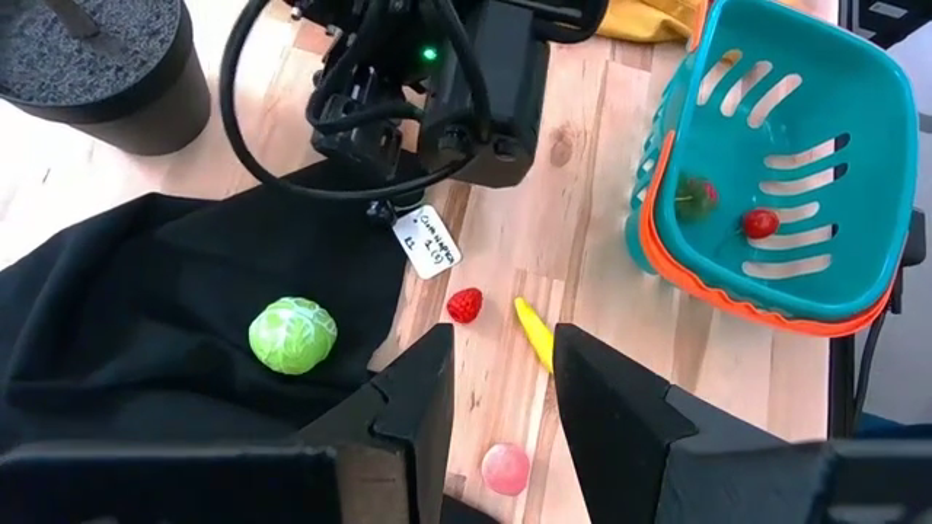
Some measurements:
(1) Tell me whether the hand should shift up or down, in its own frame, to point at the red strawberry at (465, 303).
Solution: down
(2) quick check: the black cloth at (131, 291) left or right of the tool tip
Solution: left
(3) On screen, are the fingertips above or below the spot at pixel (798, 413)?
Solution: above
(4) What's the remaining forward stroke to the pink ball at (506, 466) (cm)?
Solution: 15.5
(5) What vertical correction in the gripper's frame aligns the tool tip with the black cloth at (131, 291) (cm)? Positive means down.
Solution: 6.4
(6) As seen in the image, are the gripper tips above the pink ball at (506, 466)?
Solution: yes
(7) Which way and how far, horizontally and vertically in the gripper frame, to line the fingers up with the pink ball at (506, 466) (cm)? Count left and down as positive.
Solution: [-1.4, 17.9]
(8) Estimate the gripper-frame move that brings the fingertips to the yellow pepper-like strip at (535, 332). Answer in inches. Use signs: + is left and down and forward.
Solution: [-1.5, 4.2, 8.3]
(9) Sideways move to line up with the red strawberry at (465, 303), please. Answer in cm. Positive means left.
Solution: 1.4
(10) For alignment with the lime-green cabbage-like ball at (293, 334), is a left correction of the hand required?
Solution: yes
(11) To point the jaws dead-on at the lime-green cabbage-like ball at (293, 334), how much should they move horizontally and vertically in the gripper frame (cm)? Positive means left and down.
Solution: [11.9, 8.3]
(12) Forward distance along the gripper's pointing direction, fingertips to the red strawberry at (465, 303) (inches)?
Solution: 8.3
